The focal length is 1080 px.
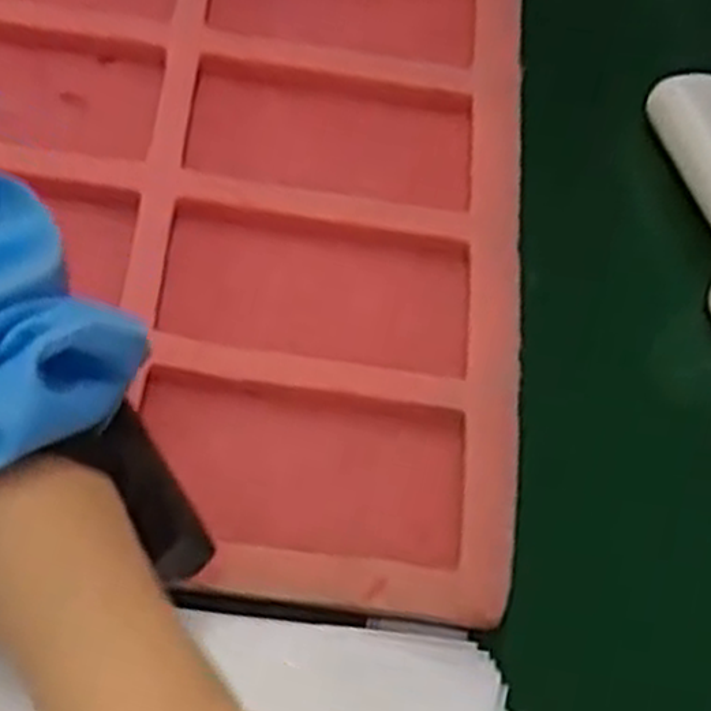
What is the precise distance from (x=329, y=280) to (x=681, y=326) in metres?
0.214

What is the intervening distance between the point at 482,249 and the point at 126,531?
25.9 cm

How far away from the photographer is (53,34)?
21.47 inches

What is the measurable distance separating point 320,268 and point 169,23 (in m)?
0.152

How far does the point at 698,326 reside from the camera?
2.018ft

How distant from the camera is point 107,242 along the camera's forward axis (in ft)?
1.704

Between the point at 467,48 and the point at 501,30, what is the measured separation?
30 millimetres

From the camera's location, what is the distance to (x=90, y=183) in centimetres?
50.7

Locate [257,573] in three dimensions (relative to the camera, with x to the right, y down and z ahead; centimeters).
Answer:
(-3.9, 8.7, 42.2)

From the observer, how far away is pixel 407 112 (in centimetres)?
56.7

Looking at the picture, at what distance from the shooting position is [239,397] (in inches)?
18.35

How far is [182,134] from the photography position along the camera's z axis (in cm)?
53.6

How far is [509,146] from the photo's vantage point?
56.7 cm

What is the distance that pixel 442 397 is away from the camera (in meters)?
0.476

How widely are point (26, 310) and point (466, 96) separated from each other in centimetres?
31.2

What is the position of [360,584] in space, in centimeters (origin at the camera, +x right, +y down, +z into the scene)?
(0.2, 9.2, 42.7)

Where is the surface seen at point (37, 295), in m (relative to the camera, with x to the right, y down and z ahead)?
(-0.100, -0.019, 0.336)

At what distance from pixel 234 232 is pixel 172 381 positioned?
0.291 feet
